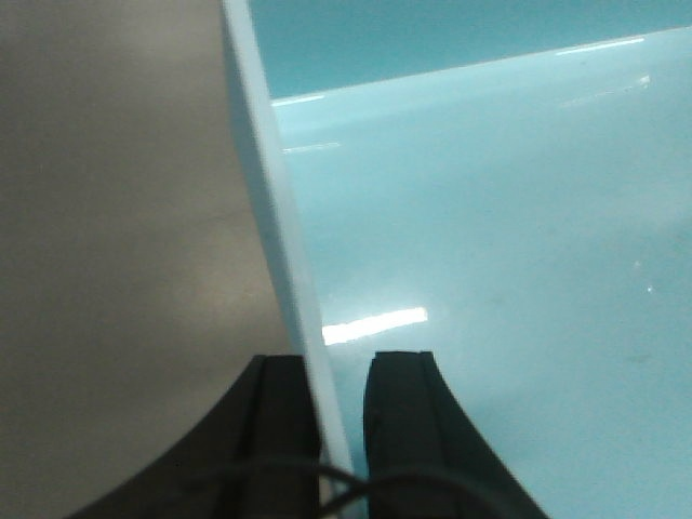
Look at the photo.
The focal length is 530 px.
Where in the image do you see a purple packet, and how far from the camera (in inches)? no purple packet in view
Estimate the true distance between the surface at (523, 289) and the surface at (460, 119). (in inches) 2.7 in
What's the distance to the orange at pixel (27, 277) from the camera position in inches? orange not visible
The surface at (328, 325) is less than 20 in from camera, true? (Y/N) Y
